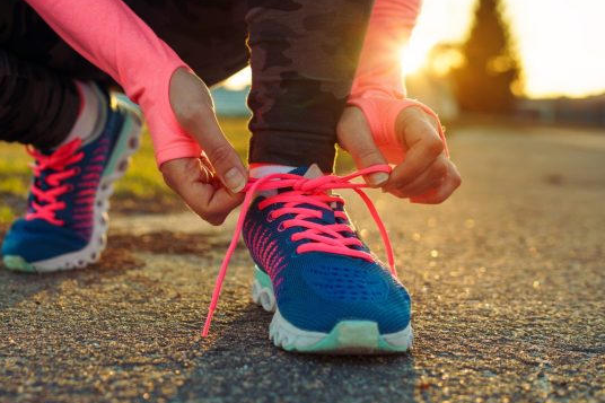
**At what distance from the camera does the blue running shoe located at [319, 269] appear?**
Its depth is about 84.8 centimetres.

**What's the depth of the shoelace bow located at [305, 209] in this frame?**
It's 88.3 centimetres away.

